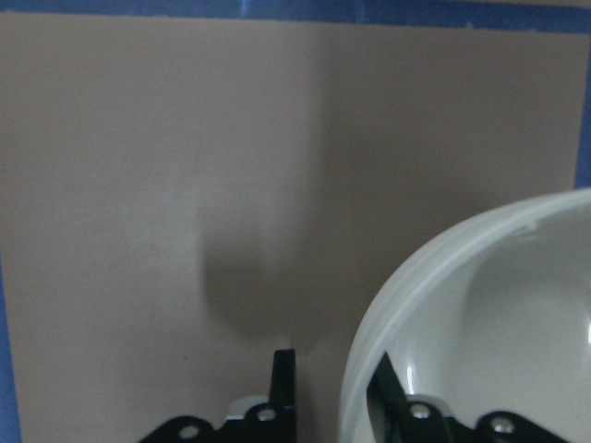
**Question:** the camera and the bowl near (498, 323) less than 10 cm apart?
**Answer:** No.

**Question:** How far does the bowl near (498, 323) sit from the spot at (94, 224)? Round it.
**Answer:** 16 cm.

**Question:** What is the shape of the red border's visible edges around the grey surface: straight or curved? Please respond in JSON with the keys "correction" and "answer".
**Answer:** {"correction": "The border around the grey surface is blue, not red.", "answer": "straight"}

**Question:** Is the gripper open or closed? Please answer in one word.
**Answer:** Open

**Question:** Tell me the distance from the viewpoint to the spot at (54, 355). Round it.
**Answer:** 17 cm.

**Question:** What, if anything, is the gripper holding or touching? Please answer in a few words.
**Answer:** Nothing is clearly held.

